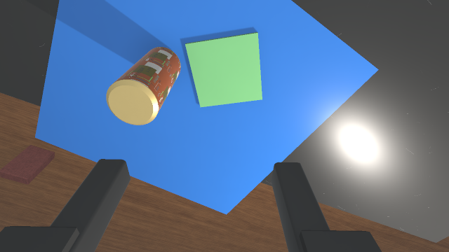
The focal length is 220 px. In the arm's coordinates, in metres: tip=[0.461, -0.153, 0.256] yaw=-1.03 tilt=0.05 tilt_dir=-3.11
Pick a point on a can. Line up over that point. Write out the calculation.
Can: at (144, 87)
Where the gripper would land: (219, 48)
Offset right in the picture ≈ -0.069 m
Offset up in the picture ≈ -0.008 m
Picture right, in the arm's axes = (cos(yaw), sin(yaw)) = (cos(-1.03), sin(-1.03)) = (0.515, -0.857)
Picture up, in the arm's axes = (-sin(yaw), cos(yaw)) = (0.857, 0.515)
Move = offset right × picture right + offset up × picture up = -0.069 × (0.515, -0.857) + (-0.008) × (0.857, 0.515) = (-0.042, 0.055) m
New position = tip + move = (0.461, -0.153) + (-0.042, 0.055) = (0.419, -0.098) m
Distance to move = √((-0.042)² + 0.055²) = 0.069 m
Lined up before moving (within 0.02 m)? 0.069 ≥ 0.02, so no
